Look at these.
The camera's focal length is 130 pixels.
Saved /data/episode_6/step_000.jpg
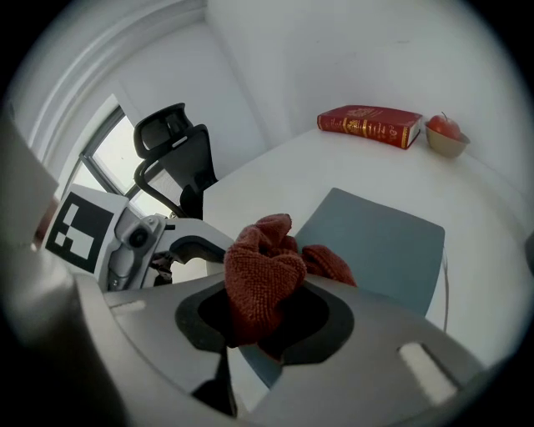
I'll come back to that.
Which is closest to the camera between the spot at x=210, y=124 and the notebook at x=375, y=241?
the notebook at x=375, y=241
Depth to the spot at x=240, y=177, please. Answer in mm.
About 330 millimetres.
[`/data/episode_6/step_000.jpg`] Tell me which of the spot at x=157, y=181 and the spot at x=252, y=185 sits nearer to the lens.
The spot at x=252, y=185 is closer.
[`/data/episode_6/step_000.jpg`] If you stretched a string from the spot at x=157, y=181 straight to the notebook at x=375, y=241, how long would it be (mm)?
It's about 1832 millimetres.
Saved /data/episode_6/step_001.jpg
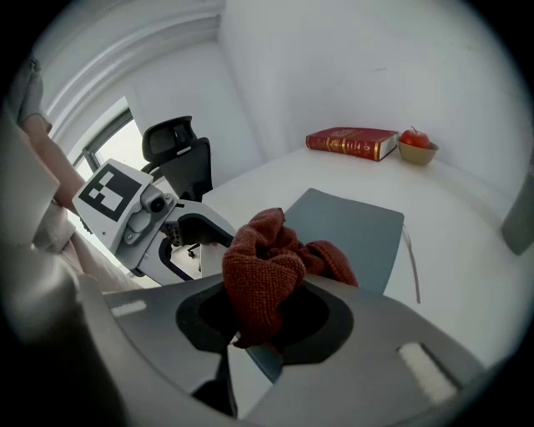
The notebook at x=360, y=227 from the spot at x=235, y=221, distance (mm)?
Roughly 207 millimetres in a straight line.
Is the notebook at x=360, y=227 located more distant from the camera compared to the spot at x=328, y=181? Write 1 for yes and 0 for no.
0
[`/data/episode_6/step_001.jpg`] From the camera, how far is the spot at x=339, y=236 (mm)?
Around 137 millimetres.
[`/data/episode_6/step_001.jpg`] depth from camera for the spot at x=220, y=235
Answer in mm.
It's roughly 168 millimetres from the lens.
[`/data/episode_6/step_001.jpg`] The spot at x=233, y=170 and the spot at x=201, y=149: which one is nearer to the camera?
Going with the spot at x=201, y=149.
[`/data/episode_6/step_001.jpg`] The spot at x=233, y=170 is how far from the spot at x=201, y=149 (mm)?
They're about 651 millimetres apart.
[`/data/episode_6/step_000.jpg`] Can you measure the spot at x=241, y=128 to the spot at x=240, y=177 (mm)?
That's roughly 1085 millimetres.
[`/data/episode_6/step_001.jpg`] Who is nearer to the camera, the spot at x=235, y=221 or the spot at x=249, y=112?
The spot at x=235, y=221.
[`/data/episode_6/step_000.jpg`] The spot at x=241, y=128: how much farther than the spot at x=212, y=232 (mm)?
Just about 975 millimetres.
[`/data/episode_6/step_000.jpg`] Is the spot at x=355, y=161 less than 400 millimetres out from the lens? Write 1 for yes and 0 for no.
1
